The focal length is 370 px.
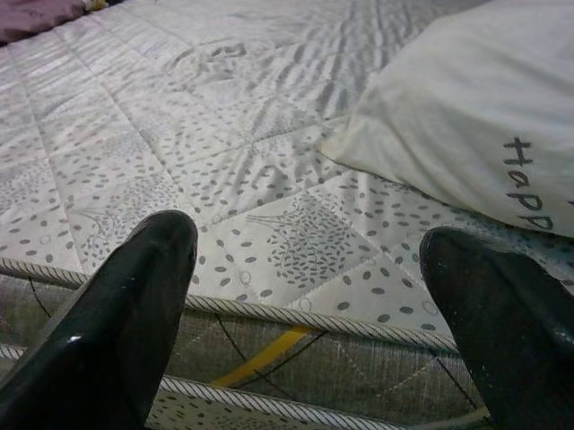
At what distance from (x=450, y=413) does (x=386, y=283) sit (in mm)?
89

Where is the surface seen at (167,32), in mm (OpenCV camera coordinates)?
(-259, -386, 770)

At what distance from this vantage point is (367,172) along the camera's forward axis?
369 mm

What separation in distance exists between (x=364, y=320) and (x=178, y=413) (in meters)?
0.192

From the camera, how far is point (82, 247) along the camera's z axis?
292 mm

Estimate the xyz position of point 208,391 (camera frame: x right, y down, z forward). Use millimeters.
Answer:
(-60, 133, 270)

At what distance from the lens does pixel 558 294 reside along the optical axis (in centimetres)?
6.3

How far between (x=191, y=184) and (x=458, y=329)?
30.6 centimetres

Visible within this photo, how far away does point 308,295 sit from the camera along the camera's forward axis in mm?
254

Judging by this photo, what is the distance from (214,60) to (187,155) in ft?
1.014

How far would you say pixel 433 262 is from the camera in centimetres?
9.6

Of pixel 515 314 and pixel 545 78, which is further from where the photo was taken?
pixel 545 78

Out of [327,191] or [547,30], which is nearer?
[547,30]

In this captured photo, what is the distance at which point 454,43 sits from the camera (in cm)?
29.7

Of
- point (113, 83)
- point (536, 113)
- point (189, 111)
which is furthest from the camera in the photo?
point (113, 83)

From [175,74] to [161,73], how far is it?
0.87 inches

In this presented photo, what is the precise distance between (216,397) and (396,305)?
15.0 cm

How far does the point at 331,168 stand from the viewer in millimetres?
373

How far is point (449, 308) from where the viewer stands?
0.089 metres

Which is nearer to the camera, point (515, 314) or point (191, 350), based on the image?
point (515, 314)

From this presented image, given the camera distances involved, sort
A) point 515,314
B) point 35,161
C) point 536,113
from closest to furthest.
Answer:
point 515,314 → point 536,113 → point 35,161

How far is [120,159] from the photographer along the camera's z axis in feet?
1.280

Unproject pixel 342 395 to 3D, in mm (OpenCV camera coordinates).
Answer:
(36, 123, 245)
